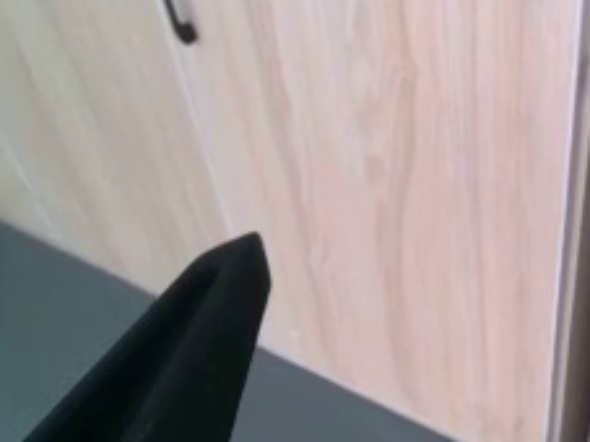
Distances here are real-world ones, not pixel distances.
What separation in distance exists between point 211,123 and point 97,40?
0.493 ft

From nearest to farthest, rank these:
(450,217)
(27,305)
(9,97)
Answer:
1. (450,217)
2. (9,97)
3. (27,305)

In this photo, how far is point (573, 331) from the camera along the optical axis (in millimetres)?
846

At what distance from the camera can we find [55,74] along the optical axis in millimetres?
1104

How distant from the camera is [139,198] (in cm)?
118.2

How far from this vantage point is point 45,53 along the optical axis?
1089 millimetres

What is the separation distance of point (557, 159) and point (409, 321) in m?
0.34

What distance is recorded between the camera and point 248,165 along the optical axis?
3.213ft

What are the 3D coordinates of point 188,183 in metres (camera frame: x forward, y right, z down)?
(1.080, -0.119, -0.041)

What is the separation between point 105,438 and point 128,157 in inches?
41.31

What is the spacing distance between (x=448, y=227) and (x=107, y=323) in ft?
2.36

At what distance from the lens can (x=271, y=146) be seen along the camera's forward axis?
3.056 ft

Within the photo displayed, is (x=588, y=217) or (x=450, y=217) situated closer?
(x=588, y=217)

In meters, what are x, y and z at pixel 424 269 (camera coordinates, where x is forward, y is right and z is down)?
(0.903, 0.137, 0.052)

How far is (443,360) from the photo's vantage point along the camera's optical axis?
990mm

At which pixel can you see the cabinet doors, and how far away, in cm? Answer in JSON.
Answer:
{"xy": [352, 97], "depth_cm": 81.1}

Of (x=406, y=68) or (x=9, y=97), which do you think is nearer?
(x=406, y=68)

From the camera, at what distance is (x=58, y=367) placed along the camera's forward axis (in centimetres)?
135.7
